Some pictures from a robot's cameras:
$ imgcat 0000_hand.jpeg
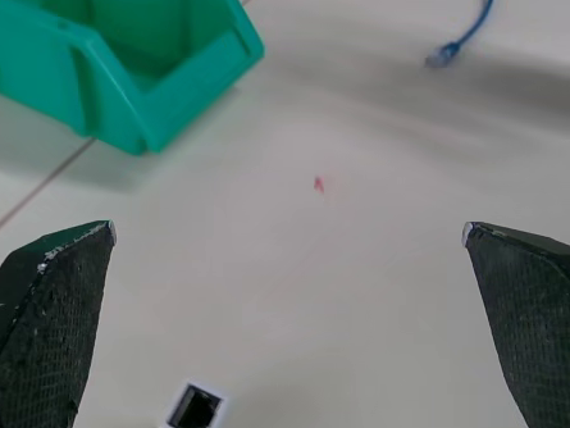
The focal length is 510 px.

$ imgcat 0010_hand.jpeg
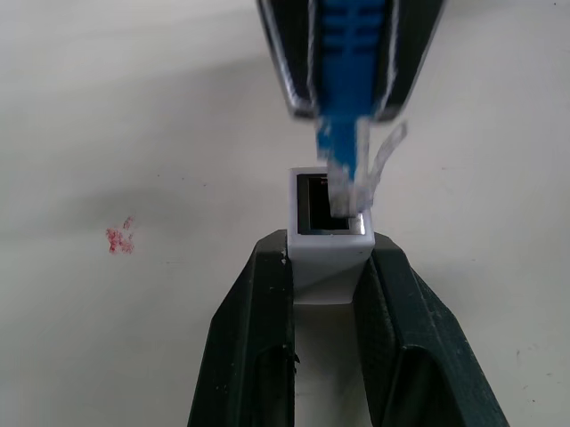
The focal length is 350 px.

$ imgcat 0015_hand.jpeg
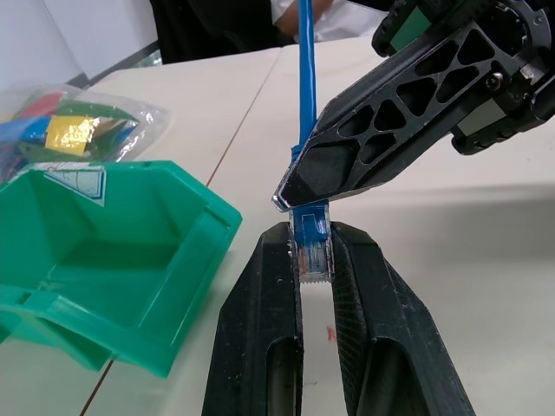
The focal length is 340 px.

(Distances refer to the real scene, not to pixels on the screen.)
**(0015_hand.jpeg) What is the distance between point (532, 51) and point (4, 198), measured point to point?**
30.7 cm

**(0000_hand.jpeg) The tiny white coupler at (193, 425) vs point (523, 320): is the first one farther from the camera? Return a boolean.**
true

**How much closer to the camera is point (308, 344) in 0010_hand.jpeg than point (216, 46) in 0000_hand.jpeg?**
20.4 cm

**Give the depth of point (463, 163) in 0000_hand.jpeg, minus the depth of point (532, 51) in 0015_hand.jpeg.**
21.4 cm

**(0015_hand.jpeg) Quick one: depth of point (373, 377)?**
6.2 cm

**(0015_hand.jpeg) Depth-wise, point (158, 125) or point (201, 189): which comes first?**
point (201, 189)

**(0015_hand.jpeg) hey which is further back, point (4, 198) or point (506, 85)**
point (4, 198)

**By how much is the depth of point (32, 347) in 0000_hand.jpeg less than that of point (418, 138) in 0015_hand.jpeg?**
3.4 cm

